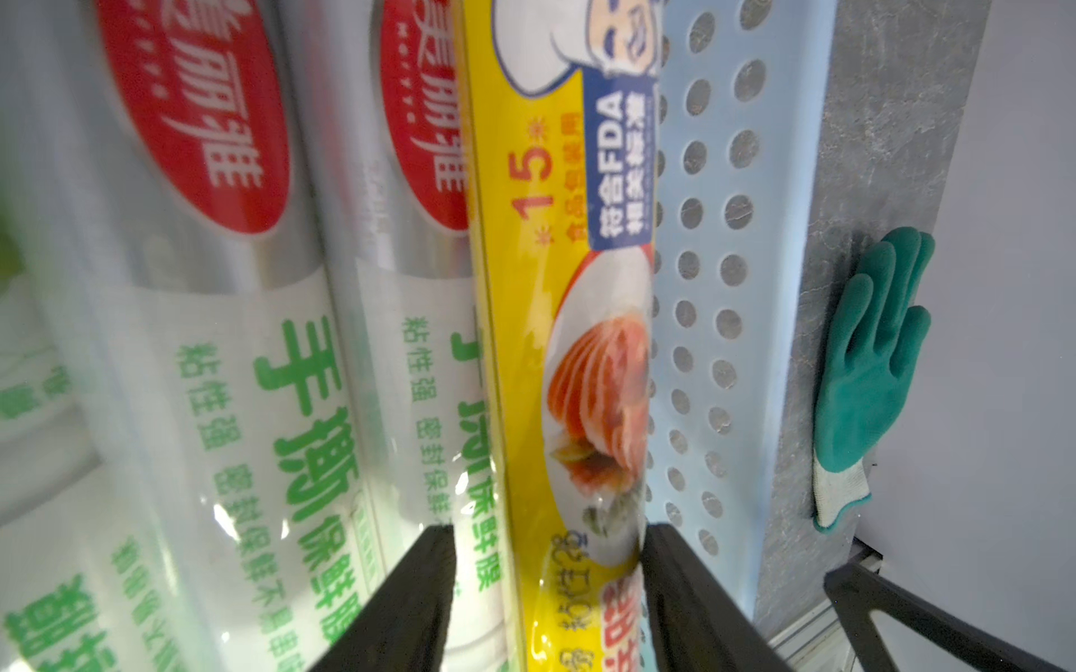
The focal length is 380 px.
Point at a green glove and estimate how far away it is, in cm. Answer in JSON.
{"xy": [876, 330], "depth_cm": 26.4}
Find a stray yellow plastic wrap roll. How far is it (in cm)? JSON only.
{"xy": [555, 61], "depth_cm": 5.9}
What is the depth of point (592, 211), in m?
0.065
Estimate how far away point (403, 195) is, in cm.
8.1
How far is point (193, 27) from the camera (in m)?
0.065
